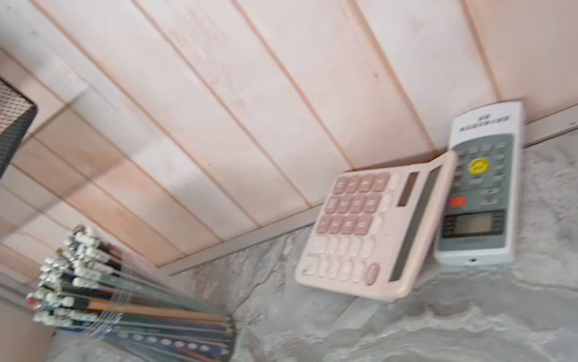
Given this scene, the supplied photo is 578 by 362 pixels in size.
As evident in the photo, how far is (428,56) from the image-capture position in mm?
369

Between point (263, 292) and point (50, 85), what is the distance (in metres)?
0.287

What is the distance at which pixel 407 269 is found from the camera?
332 mm

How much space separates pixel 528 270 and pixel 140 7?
1.150ft

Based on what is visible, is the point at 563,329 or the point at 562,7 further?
the point at 562,7

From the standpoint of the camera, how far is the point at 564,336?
0.950ft

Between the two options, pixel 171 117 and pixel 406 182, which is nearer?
pixel 406 182

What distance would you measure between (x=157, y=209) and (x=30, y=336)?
1.273ft

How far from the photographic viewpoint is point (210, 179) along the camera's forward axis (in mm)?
504

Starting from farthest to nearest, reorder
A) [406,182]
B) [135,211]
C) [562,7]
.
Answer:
[135,211] > [406,182] > [562,7]

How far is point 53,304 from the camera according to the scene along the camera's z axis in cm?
34.4

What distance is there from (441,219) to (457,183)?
32 millimetres

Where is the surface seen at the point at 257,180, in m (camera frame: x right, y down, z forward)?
(-0.037, 0.003, 0.493)

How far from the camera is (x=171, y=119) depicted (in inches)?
17.75

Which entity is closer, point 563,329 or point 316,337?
point 563,329

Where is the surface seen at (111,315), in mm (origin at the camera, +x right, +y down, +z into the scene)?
(-156, 110, 368)

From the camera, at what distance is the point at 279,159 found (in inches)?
18.41

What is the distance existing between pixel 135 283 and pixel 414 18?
304mm

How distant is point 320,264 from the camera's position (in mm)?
420

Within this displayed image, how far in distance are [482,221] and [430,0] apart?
0.153 metres

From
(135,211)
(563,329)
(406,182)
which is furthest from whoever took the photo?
(135,211)

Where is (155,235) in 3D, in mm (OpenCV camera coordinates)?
(-184, 71, 592)

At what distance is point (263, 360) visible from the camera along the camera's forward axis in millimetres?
422
